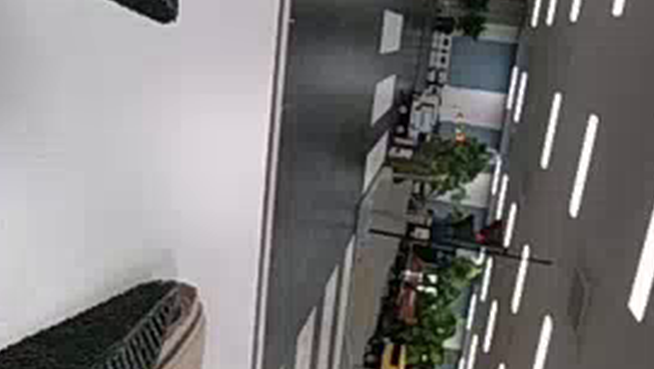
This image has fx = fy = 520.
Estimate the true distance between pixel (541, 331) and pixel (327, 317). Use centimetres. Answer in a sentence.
The distance of pixel (541, 331) from pixel (327, 317) is about 322 cm.
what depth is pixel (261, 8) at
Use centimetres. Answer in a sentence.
Pixel (261, 8) sits 49 cm from the camera.
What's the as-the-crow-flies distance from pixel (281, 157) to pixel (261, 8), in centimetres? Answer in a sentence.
As the crow flies, pixel (281, 157) to pixel (261, 8) is 310 cm.
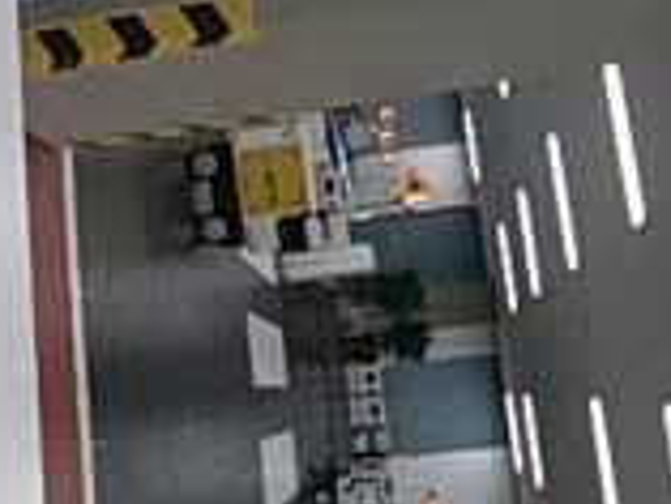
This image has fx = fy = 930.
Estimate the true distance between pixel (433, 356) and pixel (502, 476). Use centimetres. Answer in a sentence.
The distance of pixel (433, 356) from pixel (502, 476) is about 136 cm.
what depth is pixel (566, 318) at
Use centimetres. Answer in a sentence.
Pixel (566, 318) sits 907 cm from the camera.
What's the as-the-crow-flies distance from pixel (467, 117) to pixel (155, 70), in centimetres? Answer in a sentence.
As the crow flies, pixel (467, 117) to pixel (155, 70) is 727 cm.
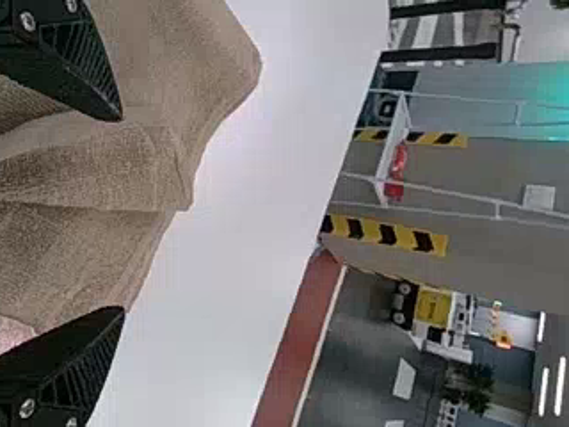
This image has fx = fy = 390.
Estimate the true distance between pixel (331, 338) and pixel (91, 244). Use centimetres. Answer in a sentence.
The distance of pixel (331, 338) from pixel (91, 244) is about 329 cm.
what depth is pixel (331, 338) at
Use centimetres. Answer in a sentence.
Pixel (331, 338) sits 331 cm from the camera.
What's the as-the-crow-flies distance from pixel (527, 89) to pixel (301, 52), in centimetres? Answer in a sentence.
As the crow flies, pixel (527, 89) to pixel (301, 52) is 222 cm.
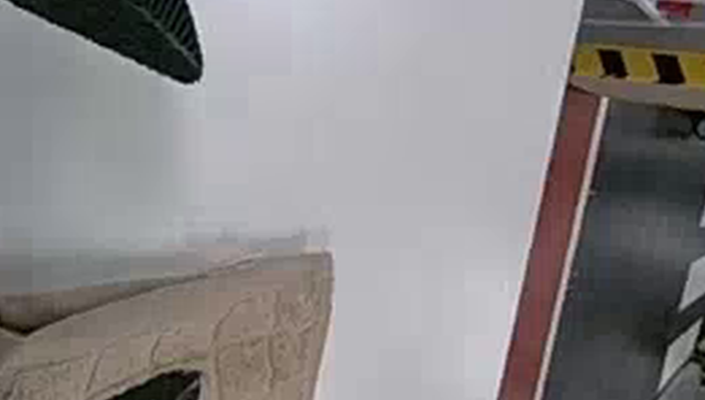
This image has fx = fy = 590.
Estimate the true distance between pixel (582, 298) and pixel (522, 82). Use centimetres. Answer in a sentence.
The distance of pixel (582, 298) from pixel (522, 82) is about 331 cm.
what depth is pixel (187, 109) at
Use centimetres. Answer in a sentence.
Pixel (187, 109) sits 25 cm from the camera.
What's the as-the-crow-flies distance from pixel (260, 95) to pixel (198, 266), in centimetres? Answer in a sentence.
As the crow flies, pixel (260, 95) to pixel (198, 266) is 8 cm.
